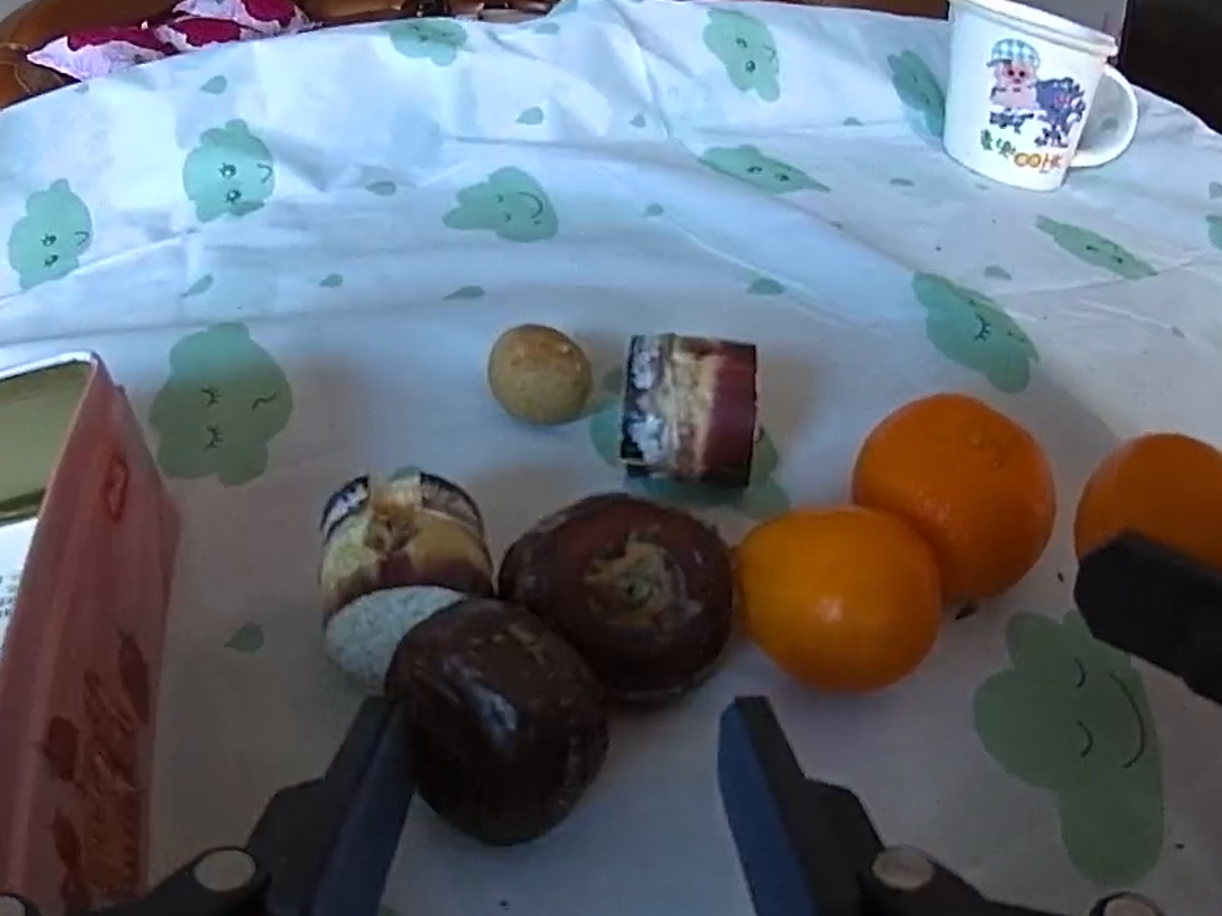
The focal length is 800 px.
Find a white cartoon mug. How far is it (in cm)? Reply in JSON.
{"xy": [1027, 69], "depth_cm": 30.6}
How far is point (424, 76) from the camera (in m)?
0.34
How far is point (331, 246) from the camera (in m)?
0.28
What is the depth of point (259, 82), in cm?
32.5
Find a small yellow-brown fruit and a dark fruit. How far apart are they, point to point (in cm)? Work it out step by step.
Small yellow-brown fruit: at (541, 375), depth: about 19.2 cm
Dark fruit: at (506, 710), depth: about 11.2 cm
Offset across the image: about 6.2 cm
Depth offset = 19.2 - 11.2 = 8.0 cm
Total distance = sqrt(offset across the image^2 + depth offset^2) = sqrt(6.2^2 + 8.0^2) = 10.1 cm
